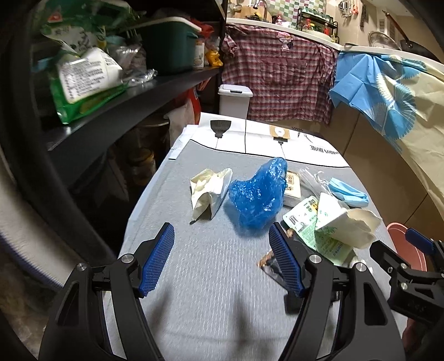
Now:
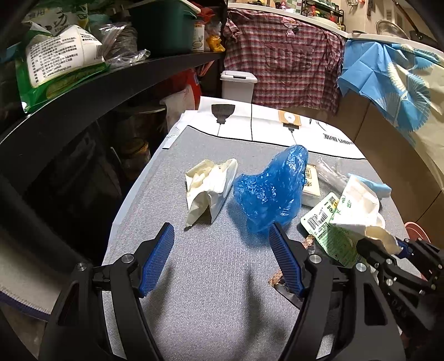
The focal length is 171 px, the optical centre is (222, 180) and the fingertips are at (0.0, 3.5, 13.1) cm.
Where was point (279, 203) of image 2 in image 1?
[263, 201]
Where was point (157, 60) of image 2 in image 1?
[166, 82]
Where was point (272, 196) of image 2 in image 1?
[258, 196]
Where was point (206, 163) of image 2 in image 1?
[207, 172]
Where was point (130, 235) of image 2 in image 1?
[147, 226]
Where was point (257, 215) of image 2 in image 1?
[247, 211]
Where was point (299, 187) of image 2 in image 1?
[278, 189]
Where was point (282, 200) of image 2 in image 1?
[265, 199]
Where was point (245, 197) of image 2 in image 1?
[237, 198]
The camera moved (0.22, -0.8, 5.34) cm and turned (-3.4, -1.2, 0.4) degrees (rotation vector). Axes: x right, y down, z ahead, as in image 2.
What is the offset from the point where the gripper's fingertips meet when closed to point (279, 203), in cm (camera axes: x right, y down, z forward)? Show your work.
Same point in image 1: (263, 201)
Lens distortion: too large to triangulate
Estimated depth ≈ 14.9 cm
Right of the camera ≈ 5.2 cm
Down from the camera ≈ 2.1 cm
Offset = (right, down, depth) - fingertips = (5.2, 2.1, 14.9) - (0.0, 3.5, 13.1) = (5.2, -1.4, 1.8) cm
Between the fingers? no
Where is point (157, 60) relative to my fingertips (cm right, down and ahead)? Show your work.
Same point in image 1: (166, 82)
Lens distortion: too large to triangulate
Estimated depth ≈ 20.5 cm
Right of the camera ≈ -10.2 cm
Down from the camera ≈ -18.9 cm
Offset = (right, down, depth) - fingertips = (-10.2, -18.9, 20.5) - (0.0, 3.5, 13.1) = (-10.2, -22.4, 7.4) cm
Between the fingers? no
